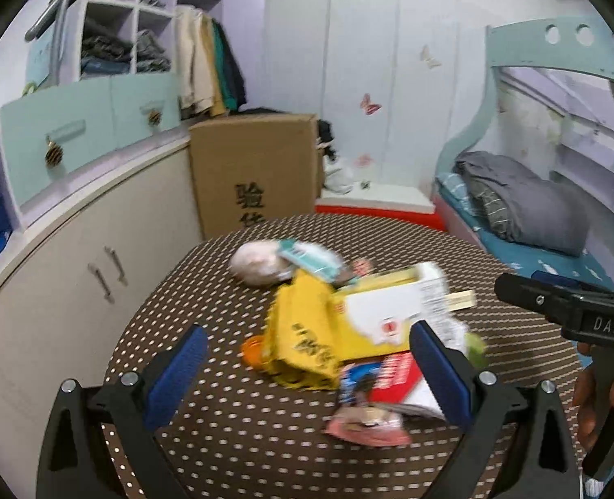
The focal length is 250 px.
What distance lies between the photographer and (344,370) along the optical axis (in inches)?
6.96

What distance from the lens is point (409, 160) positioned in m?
1.42

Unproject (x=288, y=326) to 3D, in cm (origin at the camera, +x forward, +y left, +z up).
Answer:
(16.9, 1.3, -5.4)

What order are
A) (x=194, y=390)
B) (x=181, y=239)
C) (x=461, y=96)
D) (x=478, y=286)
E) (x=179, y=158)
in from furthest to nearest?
(x=461, y=96)
(x=181, y=239)
(x=179, y=158)
(x=478, y=286)
(x=194, y=390)

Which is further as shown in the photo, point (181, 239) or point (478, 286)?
point (181, 239)

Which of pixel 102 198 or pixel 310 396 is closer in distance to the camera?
pixel 310 396

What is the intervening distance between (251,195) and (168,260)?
0.37m

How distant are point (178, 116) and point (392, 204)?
1120 mm

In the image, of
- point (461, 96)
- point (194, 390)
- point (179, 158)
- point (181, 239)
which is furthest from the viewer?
point (461, 96)

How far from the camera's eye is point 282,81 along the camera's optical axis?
47.22 inches

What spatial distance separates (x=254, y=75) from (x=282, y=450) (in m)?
1.52

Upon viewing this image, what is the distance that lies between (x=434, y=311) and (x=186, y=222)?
2.900 feet

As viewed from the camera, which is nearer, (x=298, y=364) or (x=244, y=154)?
(x=298, y=364)

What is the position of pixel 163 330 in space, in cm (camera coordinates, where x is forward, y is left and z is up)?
(21.8, 14.8, -8.3)

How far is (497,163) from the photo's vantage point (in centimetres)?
111.3

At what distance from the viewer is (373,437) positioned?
0.426 ft

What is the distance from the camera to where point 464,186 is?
123.2cm

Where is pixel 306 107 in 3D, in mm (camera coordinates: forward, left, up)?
(1292, 3, 828)

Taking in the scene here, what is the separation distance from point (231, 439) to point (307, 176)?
31.29 inches

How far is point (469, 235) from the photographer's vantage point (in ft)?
3.44

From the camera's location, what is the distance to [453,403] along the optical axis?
0.06 metres

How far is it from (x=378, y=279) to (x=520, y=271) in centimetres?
97.2

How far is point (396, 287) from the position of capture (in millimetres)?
181
